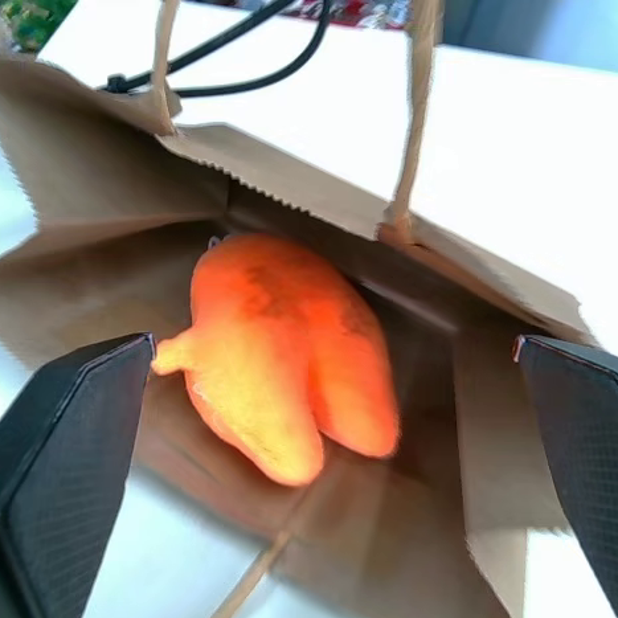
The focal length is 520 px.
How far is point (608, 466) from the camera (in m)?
0.07
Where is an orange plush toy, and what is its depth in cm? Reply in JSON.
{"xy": [279, 356], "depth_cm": 18.8}
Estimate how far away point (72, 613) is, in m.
0.07
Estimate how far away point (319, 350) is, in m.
0.20
